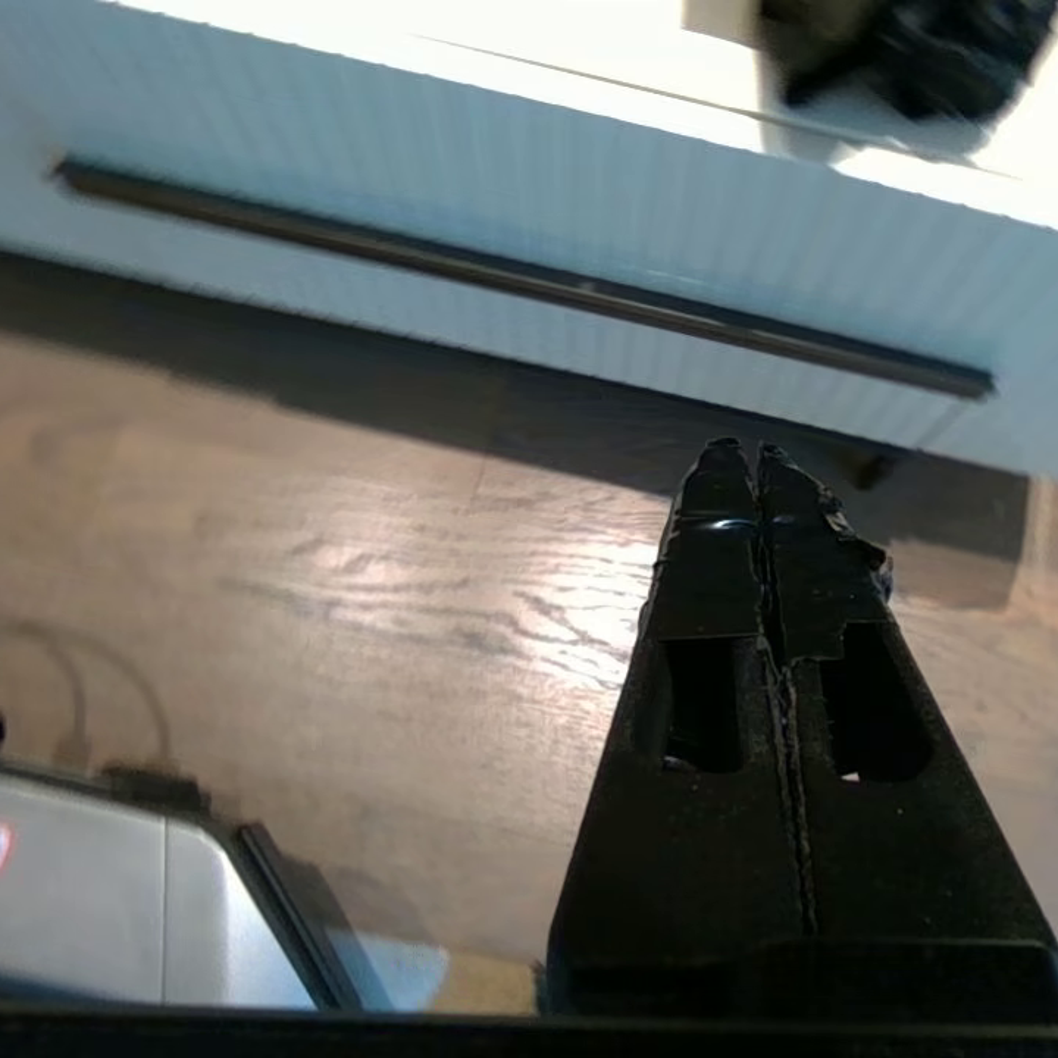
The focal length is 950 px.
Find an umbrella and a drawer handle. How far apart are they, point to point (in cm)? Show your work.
Umbrella: at (908, 50), depth ~ 39.3 cm
Drawer handle: at (510, 276), depth ~ 58.4 cm
Offset in the image plane ~ 20.1 cm
Depth offset = 58.4 - 39.3 = 19.1 cm
Total distance = sqrt(offset in the image plane**2 + depth offset**2) = sqrt(20.1**2 + 19.1**2) = 27.7 cm
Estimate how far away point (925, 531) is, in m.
0.84
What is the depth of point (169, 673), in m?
0.76
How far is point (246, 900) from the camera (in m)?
0.50
